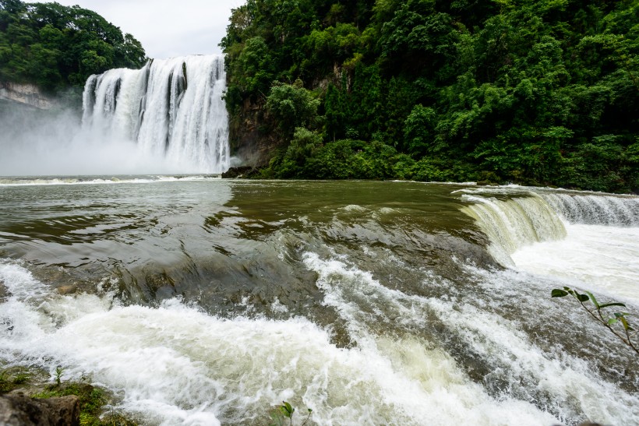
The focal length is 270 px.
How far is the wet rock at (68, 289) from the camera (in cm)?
336.5
